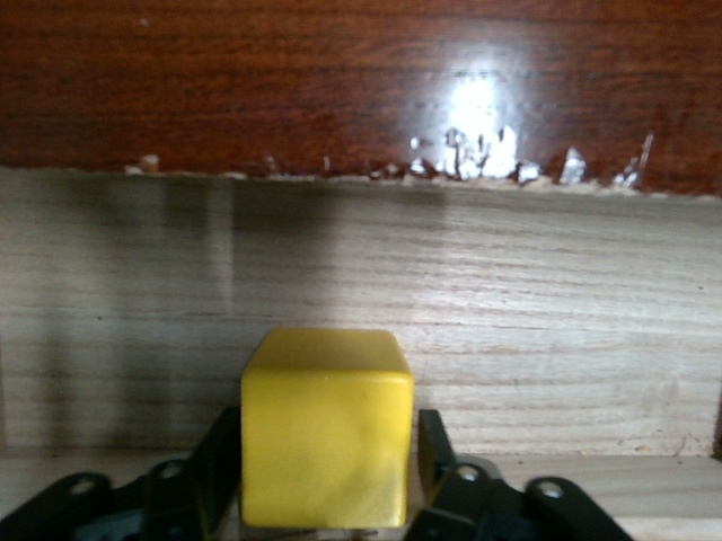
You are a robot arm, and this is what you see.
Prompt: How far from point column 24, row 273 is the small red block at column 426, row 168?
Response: I can't find the small red block in this picture.

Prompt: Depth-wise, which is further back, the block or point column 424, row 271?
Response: point column 424, row 271

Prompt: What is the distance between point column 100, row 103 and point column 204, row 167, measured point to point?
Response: around 0.021m

